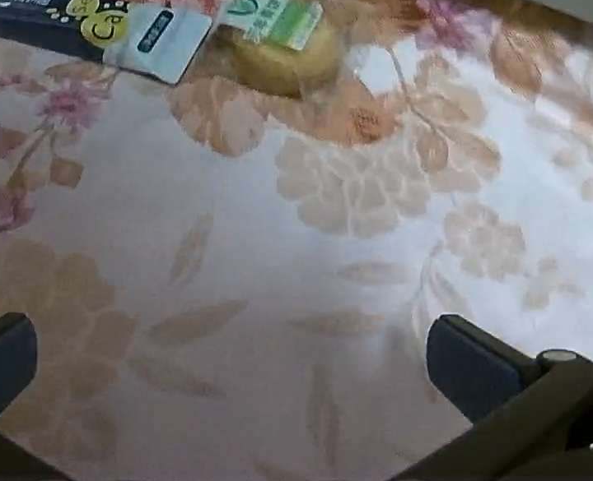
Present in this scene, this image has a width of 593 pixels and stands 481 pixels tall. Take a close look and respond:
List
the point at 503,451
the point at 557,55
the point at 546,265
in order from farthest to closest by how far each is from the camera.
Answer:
the point at 557,55 → the point at 546,265 → the point at 503,451

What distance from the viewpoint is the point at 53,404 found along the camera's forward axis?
15.7 centimetres

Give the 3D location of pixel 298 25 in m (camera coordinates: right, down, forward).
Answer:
(0.002, -0.088, 0.239)

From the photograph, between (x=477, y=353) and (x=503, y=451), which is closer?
(x=503, y=451)

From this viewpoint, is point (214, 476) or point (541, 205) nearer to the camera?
point (214, 476)

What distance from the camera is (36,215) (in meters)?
0.197

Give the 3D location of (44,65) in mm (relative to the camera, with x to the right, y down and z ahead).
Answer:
(-111, -76, 245)

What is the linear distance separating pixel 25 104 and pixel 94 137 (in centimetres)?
3.7

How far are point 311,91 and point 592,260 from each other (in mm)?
137

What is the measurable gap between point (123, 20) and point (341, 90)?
10.0 centimetres

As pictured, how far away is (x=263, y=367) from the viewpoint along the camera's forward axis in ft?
0.582

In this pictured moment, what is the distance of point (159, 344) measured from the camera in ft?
0.577

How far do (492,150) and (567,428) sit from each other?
19.2cm

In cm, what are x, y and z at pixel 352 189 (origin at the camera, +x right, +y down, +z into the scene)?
(2.1, -1.9, 22.6)

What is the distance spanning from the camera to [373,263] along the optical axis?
0.682 feet

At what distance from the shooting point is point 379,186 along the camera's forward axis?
0.229 m

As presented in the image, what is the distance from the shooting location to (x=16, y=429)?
150mm

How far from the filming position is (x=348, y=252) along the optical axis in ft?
0.684

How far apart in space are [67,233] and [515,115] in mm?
194

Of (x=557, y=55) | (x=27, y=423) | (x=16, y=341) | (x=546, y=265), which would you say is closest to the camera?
(x=16, y=341)

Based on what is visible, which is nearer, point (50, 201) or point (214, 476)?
point (214, 476)

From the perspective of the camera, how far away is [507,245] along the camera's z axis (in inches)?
8.75

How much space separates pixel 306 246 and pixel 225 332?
0.144 feet
